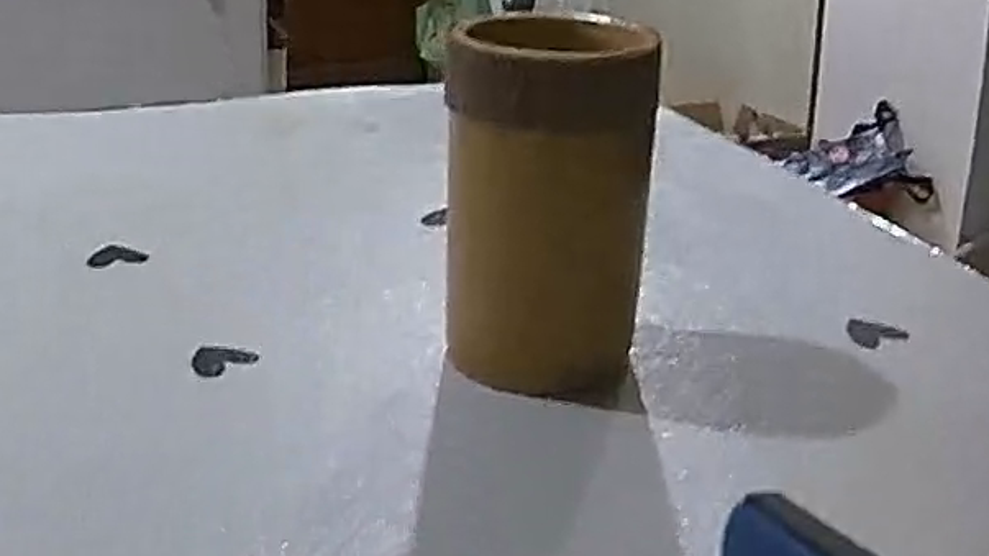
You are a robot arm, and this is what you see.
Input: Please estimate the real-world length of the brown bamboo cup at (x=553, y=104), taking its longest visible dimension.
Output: roughly 13.5cm
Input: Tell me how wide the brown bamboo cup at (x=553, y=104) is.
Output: roughly 6.6cm
